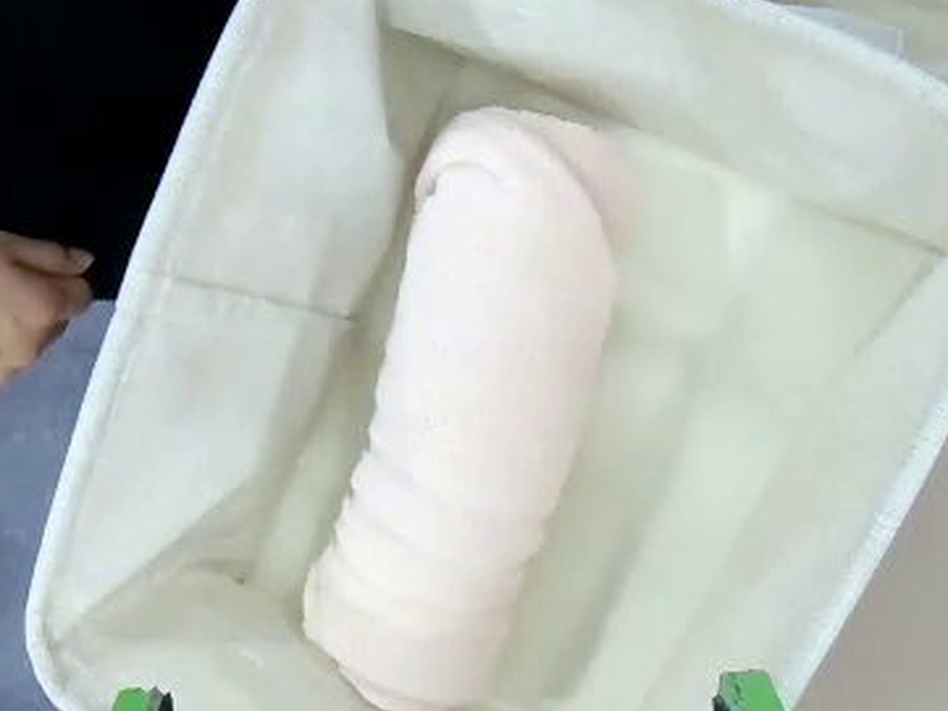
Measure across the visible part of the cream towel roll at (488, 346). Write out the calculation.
Actual size ≈ 22.1 cm
Opposite edges: (388, 710), (551, 118)
Size in the image = √((551 − 388)² + (710 − 118)²) = 614 px
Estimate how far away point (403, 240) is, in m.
0.35
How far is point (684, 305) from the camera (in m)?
0.33
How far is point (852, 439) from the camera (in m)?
0.25
